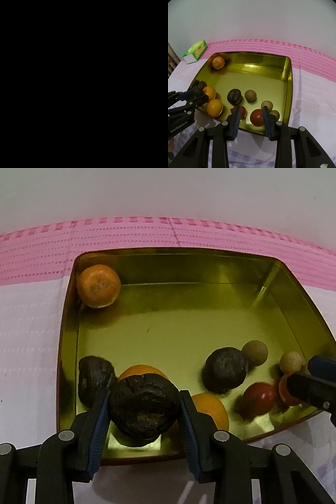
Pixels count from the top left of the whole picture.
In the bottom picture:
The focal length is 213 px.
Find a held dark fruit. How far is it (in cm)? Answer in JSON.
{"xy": [143, 408], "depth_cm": 10.4}
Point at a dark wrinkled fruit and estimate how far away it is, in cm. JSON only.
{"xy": [94, 379], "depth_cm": 14.0}
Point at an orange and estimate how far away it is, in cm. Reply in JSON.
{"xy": [98, 286], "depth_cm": 18.5}
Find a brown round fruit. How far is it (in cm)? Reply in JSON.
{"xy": [254, 352], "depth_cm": 17.0}
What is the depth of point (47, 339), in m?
0.188
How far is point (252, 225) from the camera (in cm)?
34.5
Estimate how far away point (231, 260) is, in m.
0.211
